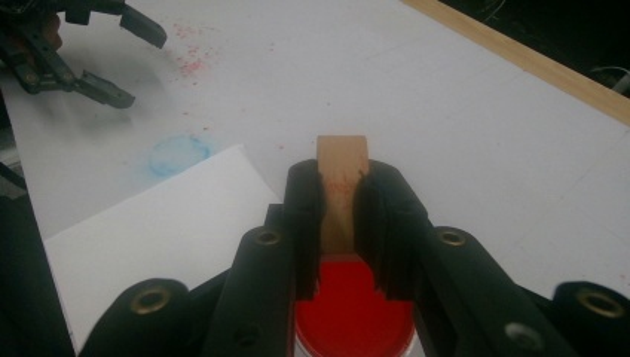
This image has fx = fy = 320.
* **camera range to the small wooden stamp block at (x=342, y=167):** 105 mm
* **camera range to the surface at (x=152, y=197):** 242 mm
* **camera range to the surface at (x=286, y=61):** 363 mm
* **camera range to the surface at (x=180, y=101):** 309 mm
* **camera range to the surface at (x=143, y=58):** 348 mm
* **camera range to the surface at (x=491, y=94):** 352 mm
